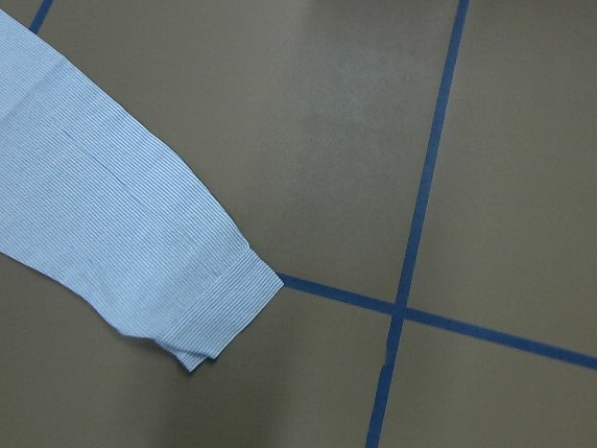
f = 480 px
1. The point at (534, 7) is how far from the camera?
0.489 m.
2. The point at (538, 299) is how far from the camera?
0.413 m.
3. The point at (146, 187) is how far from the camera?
0.426 m.
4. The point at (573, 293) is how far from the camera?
0.415 m.
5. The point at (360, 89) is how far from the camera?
0.459 m.
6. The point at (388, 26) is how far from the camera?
0.477 m.
